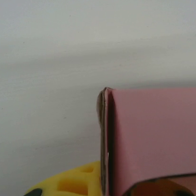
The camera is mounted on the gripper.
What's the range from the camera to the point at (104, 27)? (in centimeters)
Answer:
21.1
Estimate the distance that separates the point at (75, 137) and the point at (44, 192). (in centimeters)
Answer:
8.3
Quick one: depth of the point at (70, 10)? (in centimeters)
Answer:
22.8
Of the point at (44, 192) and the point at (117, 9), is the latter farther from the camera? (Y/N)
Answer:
Y
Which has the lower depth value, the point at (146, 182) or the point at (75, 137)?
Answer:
point at (146, 182)
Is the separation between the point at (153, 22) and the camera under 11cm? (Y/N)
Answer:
N
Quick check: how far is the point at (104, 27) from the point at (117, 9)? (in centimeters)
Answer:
3.8
